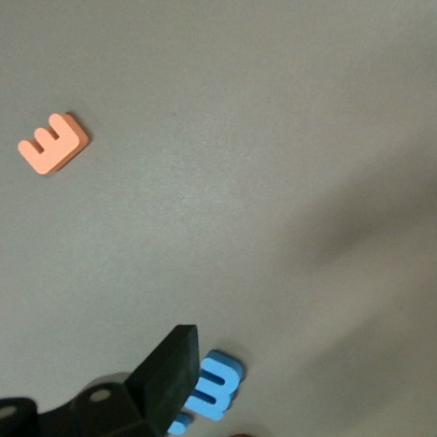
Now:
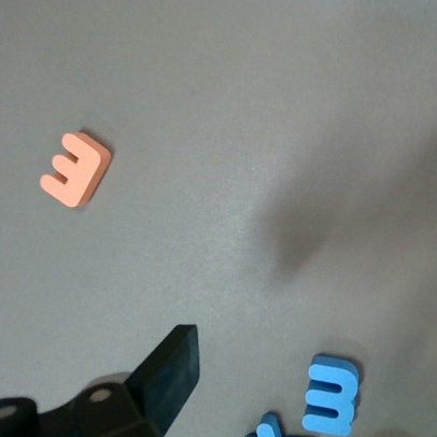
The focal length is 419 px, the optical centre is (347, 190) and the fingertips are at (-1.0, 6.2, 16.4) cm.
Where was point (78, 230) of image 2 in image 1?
[40, 193]
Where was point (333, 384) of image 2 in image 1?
[219, 377]
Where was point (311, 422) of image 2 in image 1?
[192, 403]
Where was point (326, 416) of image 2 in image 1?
[206, 401]
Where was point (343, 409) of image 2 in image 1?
[221, 399]
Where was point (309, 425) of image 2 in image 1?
[189, 405]
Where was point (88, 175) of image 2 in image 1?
[64, 153]
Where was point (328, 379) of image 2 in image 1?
[216, 372]
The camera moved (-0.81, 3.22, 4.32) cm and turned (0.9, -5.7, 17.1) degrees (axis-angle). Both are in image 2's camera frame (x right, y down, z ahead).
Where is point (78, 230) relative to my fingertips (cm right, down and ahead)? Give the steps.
Match in image 1: (40, 193)
Lens distortion: small
Without the rotation = (40, 193) rotated by (-0.9, 5.7, -17.1) degrees = (113, 278)
Parallax in y = 278 - 230 = 48 px
Pixels from centre = 278 - 190 = 88 px
Depth = (focal length * move down - pixels from centre * move ahead) / parallax = (419 * 3.22 - 88 * 4.32) / 48 = (1349.18 - 380.16) / 48 = 969.02 / 48 = 20.2 cm
Right of the camera ~ -13.2 cm
Down from the camera ~ 2.0 cm
Offset = (right, down, depth) - fingertips = (-13.2, 2.0, 20.2) - (-1.0, 6.2, 16.4) = (-12.2, -4.2, 3.8) cm
Between the fingers? no
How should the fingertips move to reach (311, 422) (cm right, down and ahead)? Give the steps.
Match in image 1: (192, 403)
Lens distortion: small, but there's too little parallax to triangulate reliably
Depth ~ 20.0 cm
Right of the camera = (x - centre x) * depth / focal length = (311 - 347) * 20.0 / 419 = -1.7 cm
Down from the camera = (y - centre y) * depth / focal length = (422 - 190) * 20.0 / 419 = 11.1 cm
Offset = (right, down, depth) - fingertips = (-1.7, 11.1, 20.0) - (-1.0, 6.2, 16.4) = (-0.7, 4.9, 3.6) cm
Between the fingers? no
